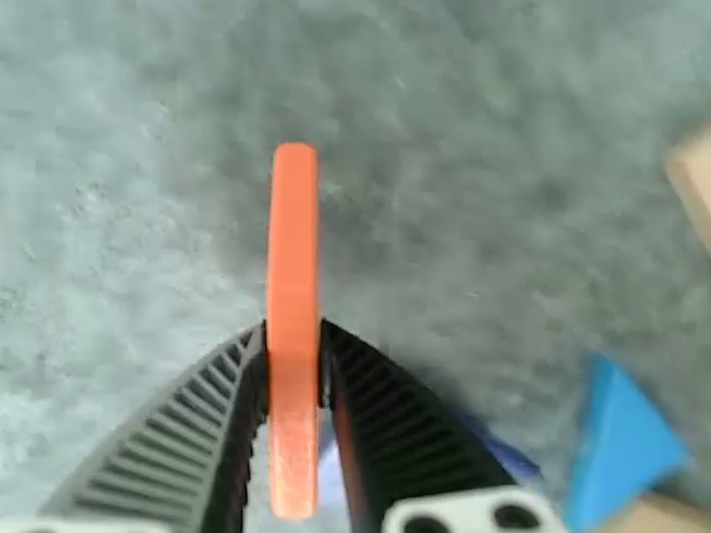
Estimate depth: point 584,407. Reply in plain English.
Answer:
Its depth is about 15.7 centimetres.
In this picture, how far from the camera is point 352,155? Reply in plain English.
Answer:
Roughly 13.7 centimetres.
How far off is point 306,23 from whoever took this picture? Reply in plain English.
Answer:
Depth: 12.9 centimetres.
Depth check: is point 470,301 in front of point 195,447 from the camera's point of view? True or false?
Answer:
false
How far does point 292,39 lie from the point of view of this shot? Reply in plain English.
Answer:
13.0 centimetres or so.
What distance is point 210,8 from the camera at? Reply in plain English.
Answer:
I'd estimate 12.8 centimetres.
